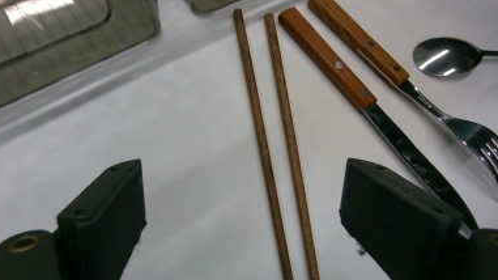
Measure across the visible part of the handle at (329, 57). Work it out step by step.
Physical size ≈ 1.5 cm
Opposite edges: (319, 66), (335, 52)
Size in pixels = √((335 - 319)² + (66 - 52)²) = 21 px
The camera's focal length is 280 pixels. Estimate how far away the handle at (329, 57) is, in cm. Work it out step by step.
Distance from the camera = focal length · physical size / size in pixels = 280 · 1.5 / 21 = 20.0 cm
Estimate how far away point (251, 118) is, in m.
0.194
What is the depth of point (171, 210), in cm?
16.8
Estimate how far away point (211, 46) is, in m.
0.213
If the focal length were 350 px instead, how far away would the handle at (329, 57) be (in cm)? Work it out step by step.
Distance from the camera = focal length · physical size / size in pixels = 350 · 1.5 / 21 = 25.0 cm
